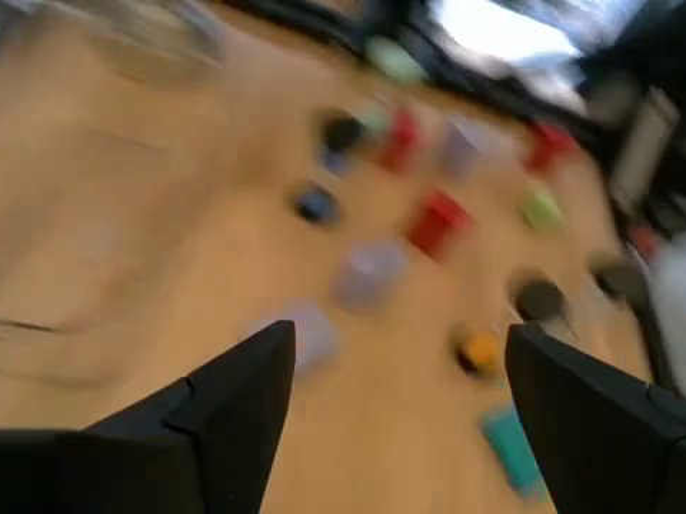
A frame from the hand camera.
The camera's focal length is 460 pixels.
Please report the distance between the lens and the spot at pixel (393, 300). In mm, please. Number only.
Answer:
414
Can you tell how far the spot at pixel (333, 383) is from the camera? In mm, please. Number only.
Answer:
354
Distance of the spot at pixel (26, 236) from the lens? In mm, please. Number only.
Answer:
350
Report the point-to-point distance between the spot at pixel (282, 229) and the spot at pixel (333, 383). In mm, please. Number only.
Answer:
149
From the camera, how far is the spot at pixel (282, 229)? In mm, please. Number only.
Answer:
424
